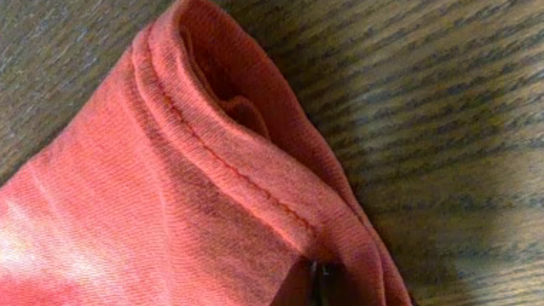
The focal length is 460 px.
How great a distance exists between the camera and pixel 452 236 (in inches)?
3.33

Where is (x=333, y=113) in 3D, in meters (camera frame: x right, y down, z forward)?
(0.012, -0.008, 0.086)

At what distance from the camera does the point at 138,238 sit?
0.118 m

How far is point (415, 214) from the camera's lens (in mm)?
86

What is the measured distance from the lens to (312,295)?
7.8 centimetres

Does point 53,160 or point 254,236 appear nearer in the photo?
point 254,236

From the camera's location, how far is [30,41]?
119 millimetres

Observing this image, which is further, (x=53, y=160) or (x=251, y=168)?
(x=53, y=160)

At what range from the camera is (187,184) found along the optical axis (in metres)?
0.101

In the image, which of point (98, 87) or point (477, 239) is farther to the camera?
point (98, 87)

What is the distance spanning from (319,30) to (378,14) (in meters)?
0.011

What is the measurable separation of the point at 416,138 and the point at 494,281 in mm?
31

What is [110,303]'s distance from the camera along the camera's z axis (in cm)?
13.7

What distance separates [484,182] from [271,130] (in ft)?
0.133

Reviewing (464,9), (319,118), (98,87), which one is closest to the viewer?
(464,9)

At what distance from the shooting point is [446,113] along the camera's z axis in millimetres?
76

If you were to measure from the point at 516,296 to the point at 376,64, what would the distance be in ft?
0.164

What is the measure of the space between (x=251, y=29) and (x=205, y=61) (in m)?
0.011

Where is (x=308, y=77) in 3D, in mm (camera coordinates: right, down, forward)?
(7, -14, 86)

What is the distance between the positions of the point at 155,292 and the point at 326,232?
55 mm

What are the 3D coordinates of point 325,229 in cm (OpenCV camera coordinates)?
(1.0, 1.5, 9.0)

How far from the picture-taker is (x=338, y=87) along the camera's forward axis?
84 mm

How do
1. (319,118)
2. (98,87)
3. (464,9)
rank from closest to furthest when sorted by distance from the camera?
(464,9) < (319,118) < (98,87)
